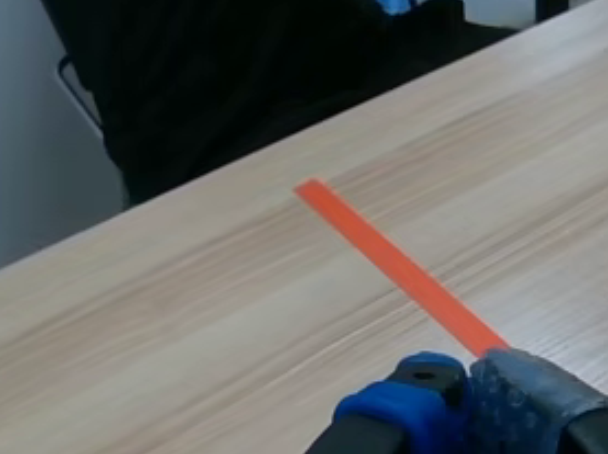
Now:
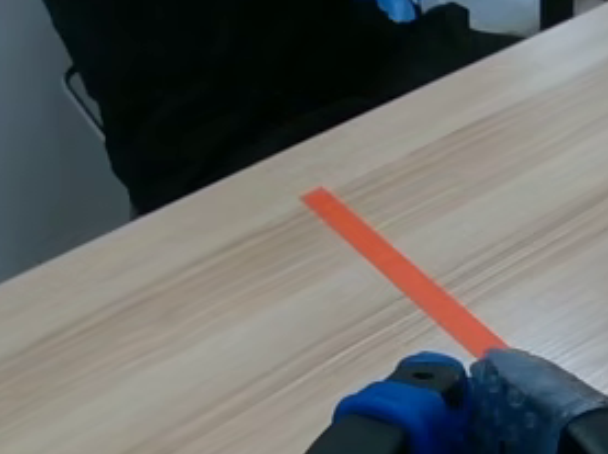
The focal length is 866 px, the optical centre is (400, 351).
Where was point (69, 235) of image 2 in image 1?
[62, 226]
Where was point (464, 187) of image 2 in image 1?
[458, 179]
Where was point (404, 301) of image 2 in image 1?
[397, 292]
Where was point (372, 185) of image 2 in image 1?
[366, 176]
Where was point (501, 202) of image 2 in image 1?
[495, 195]
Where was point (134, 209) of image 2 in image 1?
[129, 199]
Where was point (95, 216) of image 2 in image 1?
[88, 206]
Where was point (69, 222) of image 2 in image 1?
[62, 213]
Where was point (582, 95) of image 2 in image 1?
[577, 88]
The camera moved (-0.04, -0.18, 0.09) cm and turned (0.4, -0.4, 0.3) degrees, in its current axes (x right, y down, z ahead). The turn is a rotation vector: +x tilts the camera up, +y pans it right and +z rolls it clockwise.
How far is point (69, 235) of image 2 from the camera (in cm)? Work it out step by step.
Same point in image 1: (62, 226)
Lens distortion: small
Corrected for the turn = (62, 226) rotated by (-0.4, 0.4, -0.3) degrees = (69, 234)
Disparity in y = 234 - 235 = -1 px, too small to triangulate
Estimated depth: about 113.5 cm
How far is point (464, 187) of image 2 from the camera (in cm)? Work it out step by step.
Same point in image 1: (458, 179)
Lens distortion: small
Corrected for the turn = (458, 179) rotated by (-0.4, 0.4, -0.3) degrees = (463, 185)
Disparity in y = 185 - 187 = -2 px, too small to triangulate
Estimated depth: about 60.6 cm
